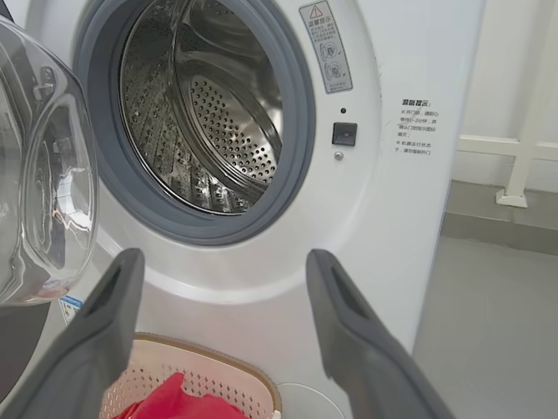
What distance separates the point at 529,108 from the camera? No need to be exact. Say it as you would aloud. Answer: Forty-five inches.
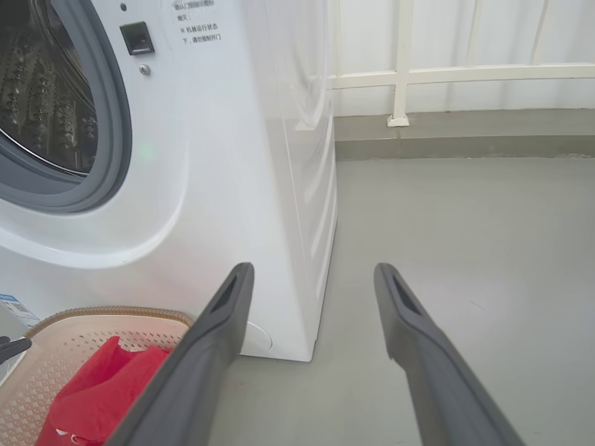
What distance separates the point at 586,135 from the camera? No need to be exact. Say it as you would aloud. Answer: Thirty-four inches.
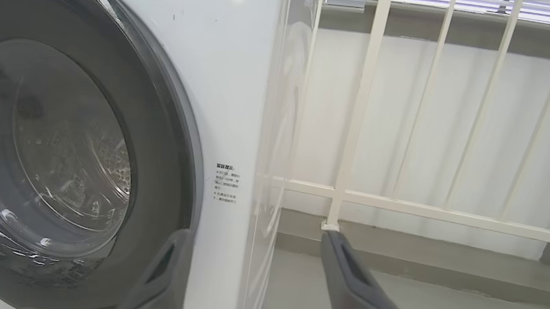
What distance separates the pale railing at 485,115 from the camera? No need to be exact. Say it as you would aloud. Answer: Forty-five inches.
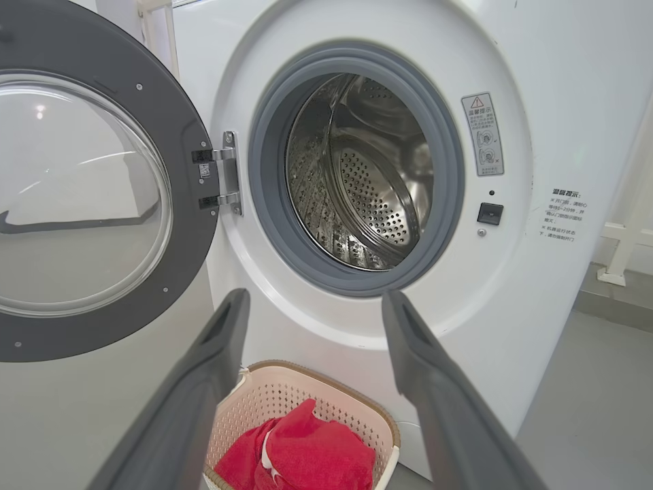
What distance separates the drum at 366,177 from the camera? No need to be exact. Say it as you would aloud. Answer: Thirty-three inches.
